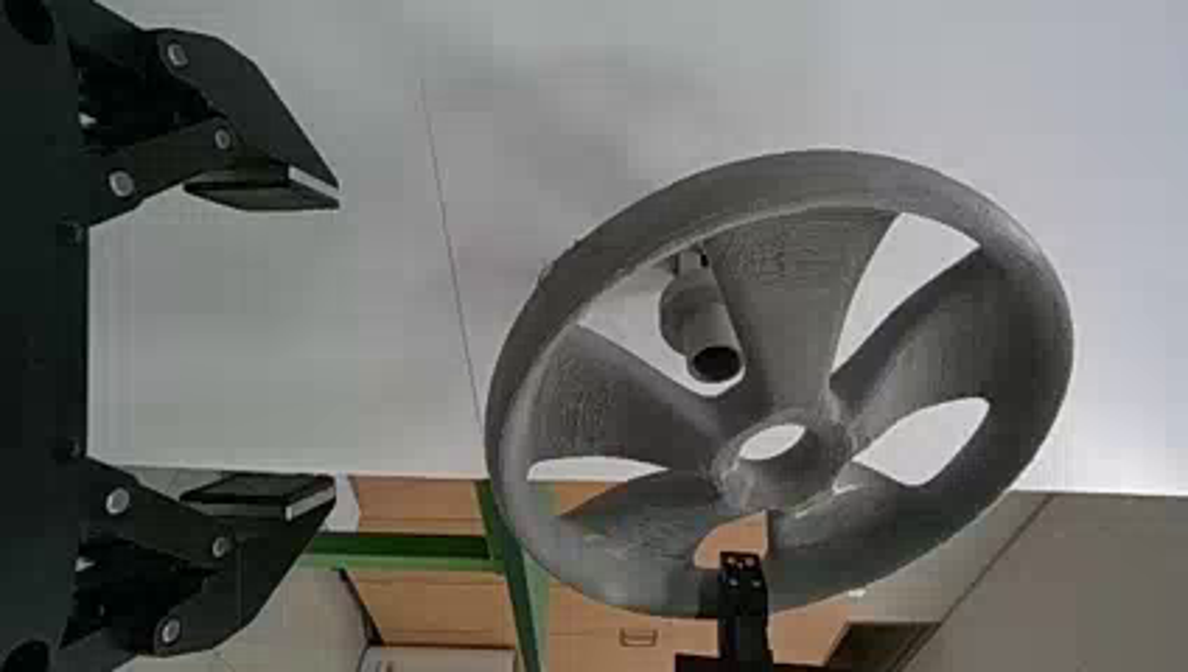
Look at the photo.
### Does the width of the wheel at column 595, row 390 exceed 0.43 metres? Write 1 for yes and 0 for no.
0

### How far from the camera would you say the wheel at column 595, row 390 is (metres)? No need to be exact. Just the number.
0.30

